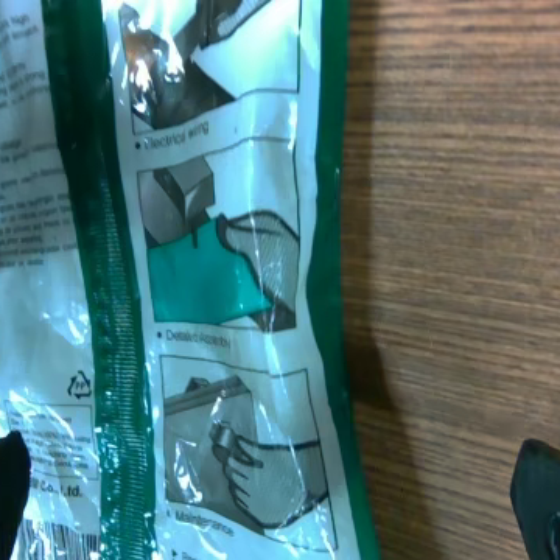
- which way sideways does the packet need to go in the picture to line up with the gripper?
= right
- In which horizontal direction in the image should the gripper be moved to line up with the barcode?
= left
- Would the fingertips go beyond being level with the barcode if the gripper moved 0.09 m the way it points?
= yes
- In the displayed image, does the barcode lie down or up relative to the packet?
= down
- Quick check: if the gripper pushes 0.03 m straight ahead, do the fingertips go beyond the packet?
= no
